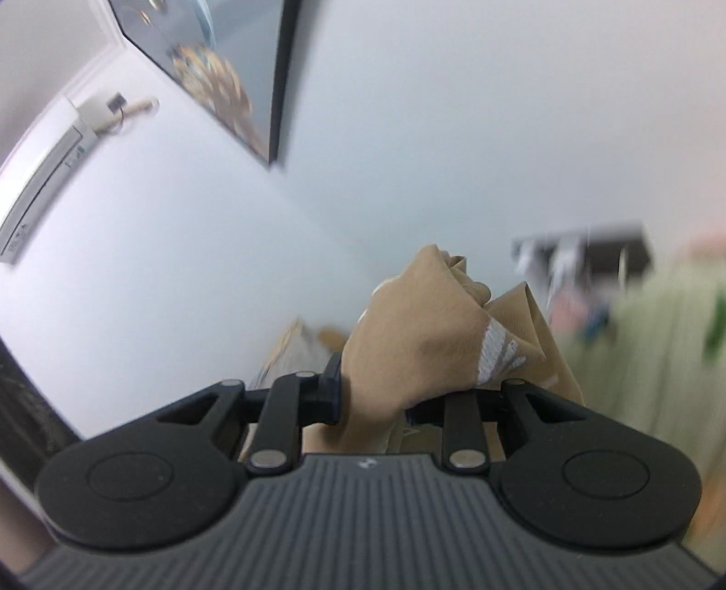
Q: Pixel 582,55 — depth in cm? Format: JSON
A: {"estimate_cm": 24.2}
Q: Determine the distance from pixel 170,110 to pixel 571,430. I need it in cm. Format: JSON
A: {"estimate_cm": 181.8}
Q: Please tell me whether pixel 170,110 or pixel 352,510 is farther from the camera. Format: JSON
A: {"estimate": "pixel 170,110"}
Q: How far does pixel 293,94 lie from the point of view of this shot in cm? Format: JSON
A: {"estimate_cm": 67.0}
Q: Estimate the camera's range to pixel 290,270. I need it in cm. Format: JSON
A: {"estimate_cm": 140.5}
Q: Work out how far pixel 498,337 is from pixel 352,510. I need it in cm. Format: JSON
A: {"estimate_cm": 6.7}
